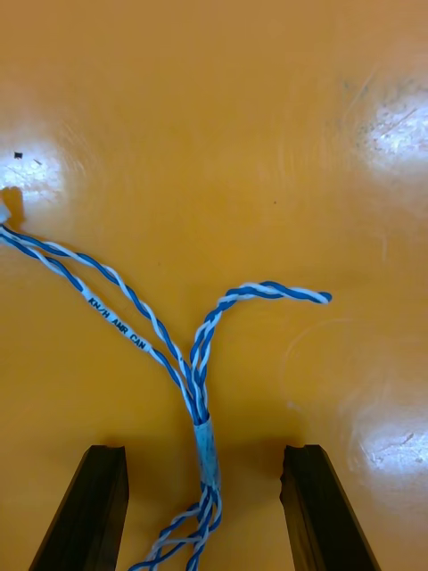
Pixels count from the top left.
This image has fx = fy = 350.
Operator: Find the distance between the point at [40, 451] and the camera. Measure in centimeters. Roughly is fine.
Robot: I'd estimate 10 cm.
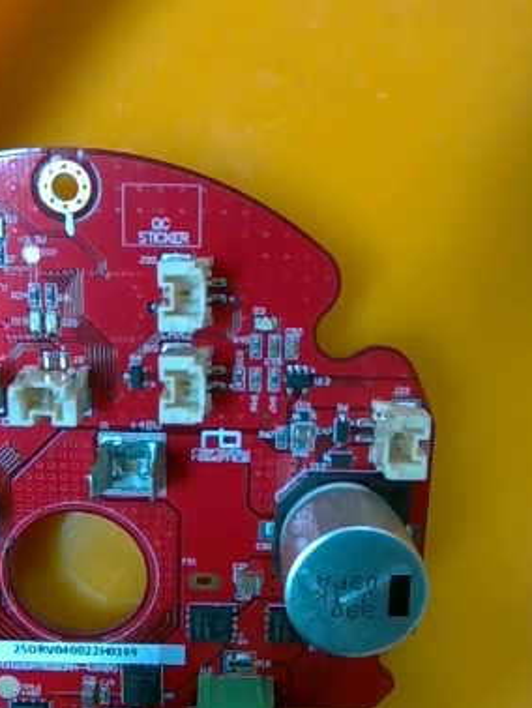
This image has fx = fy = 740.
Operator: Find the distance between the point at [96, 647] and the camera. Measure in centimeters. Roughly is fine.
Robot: I'd estimate 10 cm.
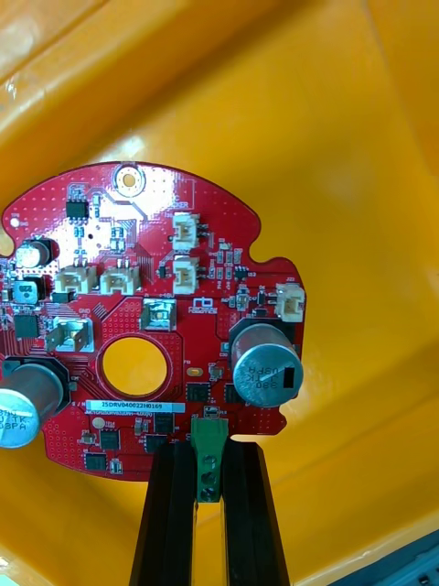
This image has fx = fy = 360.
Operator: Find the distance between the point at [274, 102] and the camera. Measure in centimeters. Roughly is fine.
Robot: I'd estimate 19 cm.
